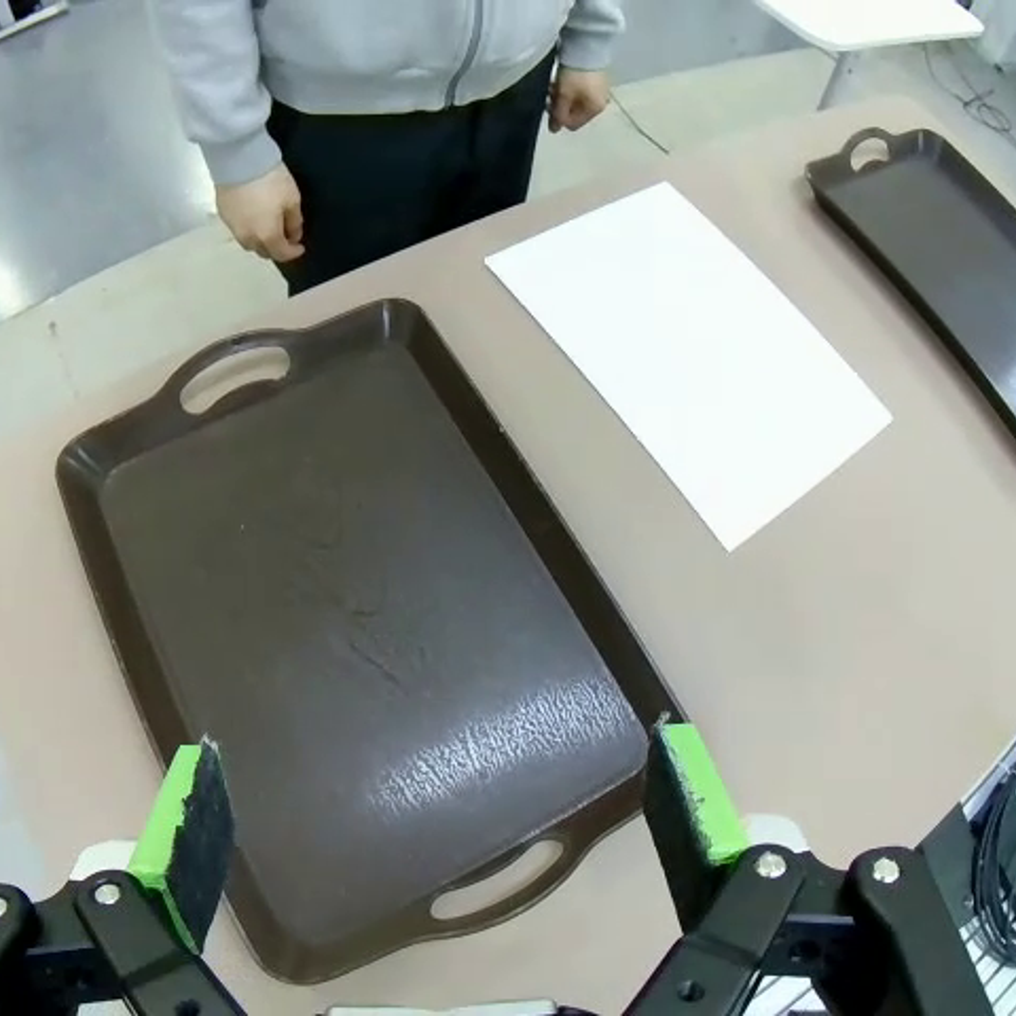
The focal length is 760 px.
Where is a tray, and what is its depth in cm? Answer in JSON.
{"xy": [343, 587], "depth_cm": 48.3}
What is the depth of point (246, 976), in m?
0.381
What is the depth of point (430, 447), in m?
0.524
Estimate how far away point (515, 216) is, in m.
0.620
